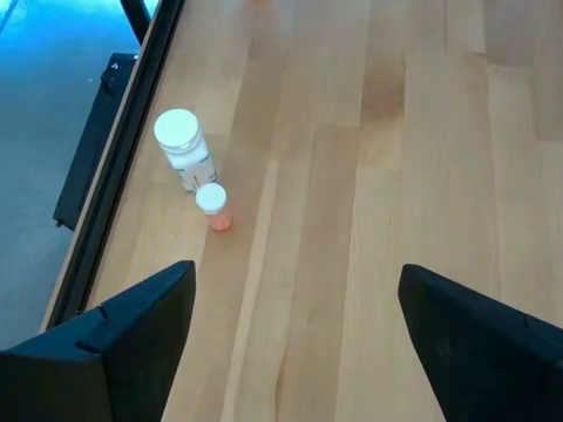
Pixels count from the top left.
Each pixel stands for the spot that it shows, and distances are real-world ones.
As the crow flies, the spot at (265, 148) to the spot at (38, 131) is 1361mm.
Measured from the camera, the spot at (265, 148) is 415mm away.
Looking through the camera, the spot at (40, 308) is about 1141mm away.
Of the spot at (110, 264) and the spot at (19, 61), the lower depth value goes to the spot at (110, 264).
